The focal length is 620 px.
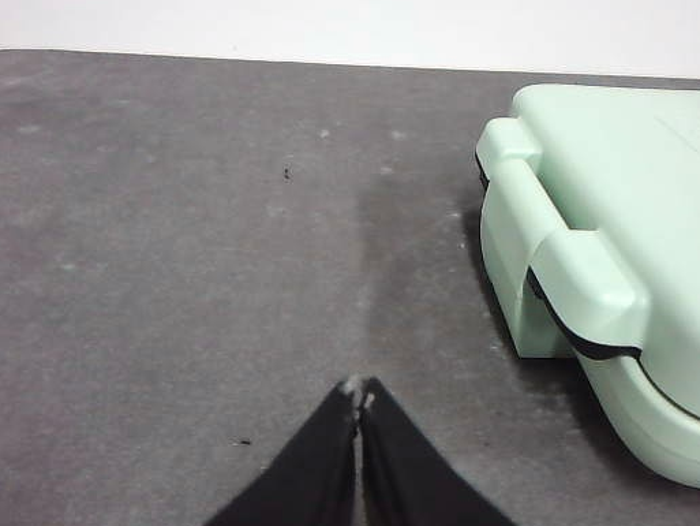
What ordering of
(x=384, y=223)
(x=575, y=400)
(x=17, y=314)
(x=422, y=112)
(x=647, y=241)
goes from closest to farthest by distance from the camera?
(x=647, y=241) → (x=575, y=400) → (x=17, y=314) → (x=384, y=223) → (x=422, y=112)

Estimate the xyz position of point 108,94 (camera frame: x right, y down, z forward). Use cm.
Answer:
(-22.0, -15.3, 56.6)

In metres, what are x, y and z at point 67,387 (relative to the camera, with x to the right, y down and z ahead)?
(-0.123, 0.054, 0.274)

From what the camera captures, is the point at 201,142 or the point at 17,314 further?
the point at 201,142

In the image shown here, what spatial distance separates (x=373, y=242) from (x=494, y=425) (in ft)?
0.49

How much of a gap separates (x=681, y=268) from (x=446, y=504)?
0.583ft

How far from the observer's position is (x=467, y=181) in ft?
1.51

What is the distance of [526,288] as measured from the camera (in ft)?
0.91

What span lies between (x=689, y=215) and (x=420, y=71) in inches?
18.65

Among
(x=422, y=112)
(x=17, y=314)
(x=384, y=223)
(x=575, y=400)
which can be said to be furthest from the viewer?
(x=422, y=112)

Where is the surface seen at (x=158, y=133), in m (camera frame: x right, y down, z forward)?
(-0.154, -0.105, 0.501)

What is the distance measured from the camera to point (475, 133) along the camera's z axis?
0.54 meters

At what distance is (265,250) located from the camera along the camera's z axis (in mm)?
370

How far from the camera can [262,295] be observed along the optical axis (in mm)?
334

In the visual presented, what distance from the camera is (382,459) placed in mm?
89

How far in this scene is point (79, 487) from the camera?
234 mm

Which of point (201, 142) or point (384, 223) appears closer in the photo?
point (384, 223)

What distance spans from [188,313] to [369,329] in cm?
9.3

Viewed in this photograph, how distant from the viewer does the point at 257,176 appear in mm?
449

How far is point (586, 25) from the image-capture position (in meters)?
0.68

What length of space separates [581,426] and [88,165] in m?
0.37

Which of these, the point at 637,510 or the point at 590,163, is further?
the point at 590,163

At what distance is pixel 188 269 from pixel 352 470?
0.26 metres
